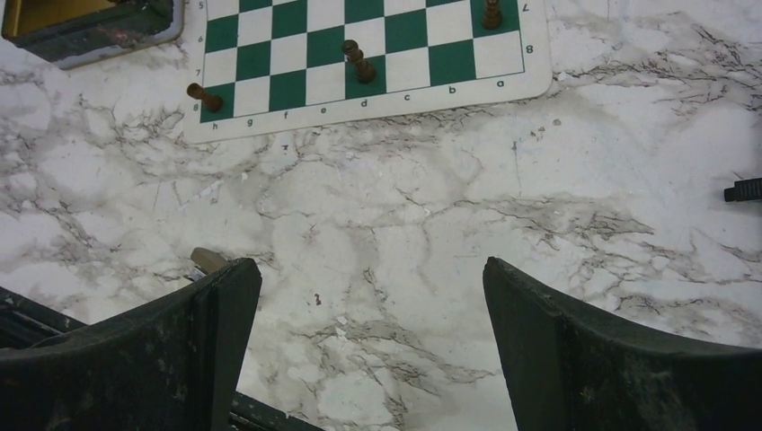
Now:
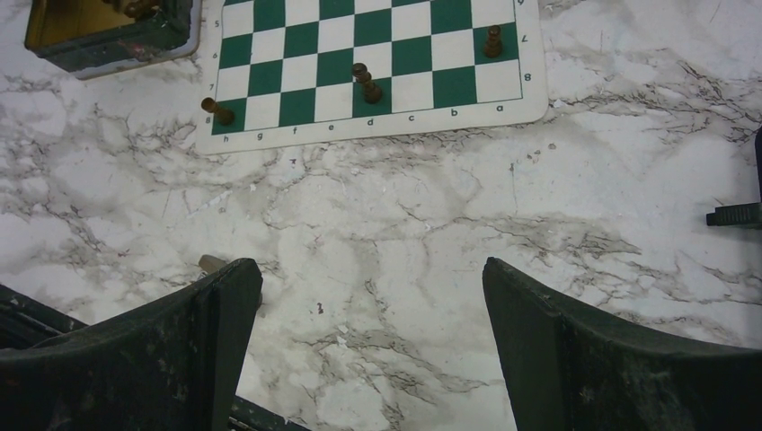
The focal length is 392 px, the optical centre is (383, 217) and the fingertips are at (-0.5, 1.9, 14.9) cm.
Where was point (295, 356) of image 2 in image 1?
[293, 349]
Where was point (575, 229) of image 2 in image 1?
[583, 209]
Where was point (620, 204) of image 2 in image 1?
[631, 181]
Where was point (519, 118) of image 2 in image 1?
[522, 93]
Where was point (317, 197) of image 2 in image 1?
[311, 184]
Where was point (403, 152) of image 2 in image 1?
[400, 133]
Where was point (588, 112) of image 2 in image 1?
[595, 84]
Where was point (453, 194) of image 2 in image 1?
[453, 176]
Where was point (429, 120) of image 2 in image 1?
[426, 99]
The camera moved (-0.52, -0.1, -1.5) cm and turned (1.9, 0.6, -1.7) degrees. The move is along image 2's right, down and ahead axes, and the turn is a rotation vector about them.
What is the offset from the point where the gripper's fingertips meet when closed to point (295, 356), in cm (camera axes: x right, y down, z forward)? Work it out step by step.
Same point in image 1: (293, 349)
Lens distortion: small, but the shift is too small to rely on once the turn is undone
Depth: about 32.6 cm
Right of the camera = (x - centre x) * depth / focal length = (295 - 383) * 32.6 / 392 = -7.3 cm
Down from the camera = (y - centre y) * depth / focal length = (356 - 217) * 32.6 / 392 = 11.6 cm
Offset = (right, down, depth) - fingertips = (-7.3, 11.6, 32.6) - (-0.5, 1.9, 14.9) = (-6.8, 9.7, 17.7) cm
Would the fingertips close on that exact spot? no
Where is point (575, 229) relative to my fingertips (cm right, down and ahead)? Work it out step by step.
Same point in image 1: (583, 209)
Lens distortion: small
Without the rotation = (583, 209) rotated by (-1.9, -0.6, 1.7) degrees = (578, 228)
Shift in x = 578 - 575 = 3 px, too small to triangulate
Depth: about 29.4 cm
Right of the camera: about 14.6 cm
Down from the camera: about 0.9 cm
Offset = (right, down, depth) - fingertips = (14.6, 0.9, 29.4) - (-0.5, 1.9, 14.9) = (15.1, -1.0, 14.5) cm
Would the fingertips close on that exact spot? no
